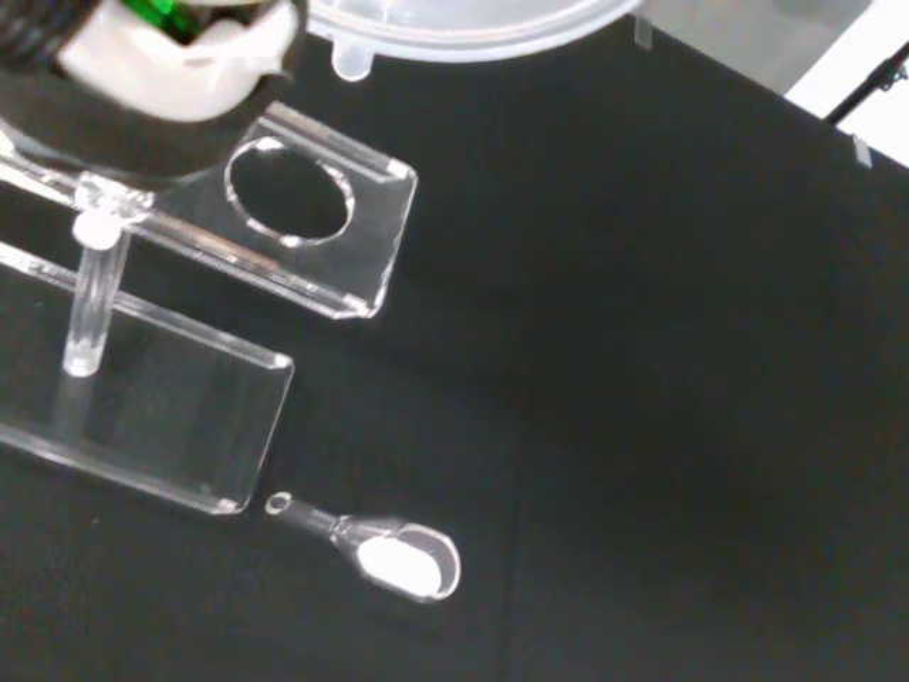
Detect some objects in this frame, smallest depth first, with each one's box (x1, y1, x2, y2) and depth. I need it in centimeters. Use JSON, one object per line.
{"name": "clear plastic tube", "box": [62, 212, 129, 378], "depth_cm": 36.0}
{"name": "clear acrylic rack", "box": [0, 104, 416, 514], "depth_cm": 43.4}
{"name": "white powder", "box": [356, 537, 442, 598], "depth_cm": 45.1}

